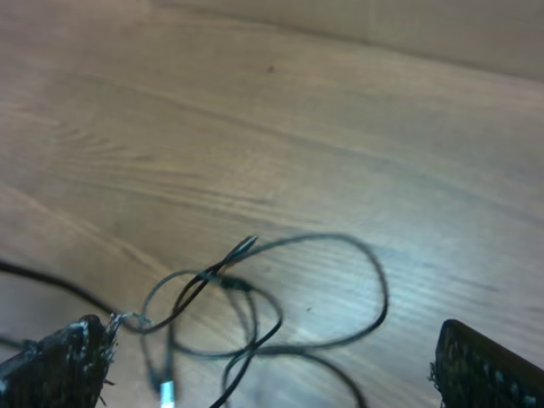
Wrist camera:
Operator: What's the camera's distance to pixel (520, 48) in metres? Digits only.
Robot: 0.404
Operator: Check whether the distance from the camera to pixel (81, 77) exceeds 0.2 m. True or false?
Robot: True.
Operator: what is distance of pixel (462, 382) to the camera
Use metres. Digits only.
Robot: 0.081
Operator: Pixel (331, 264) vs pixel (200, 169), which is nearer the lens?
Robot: pixel (331, 264)
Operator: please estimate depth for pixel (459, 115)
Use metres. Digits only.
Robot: 0.439
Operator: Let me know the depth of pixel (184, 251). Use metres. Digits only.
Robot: 0.459
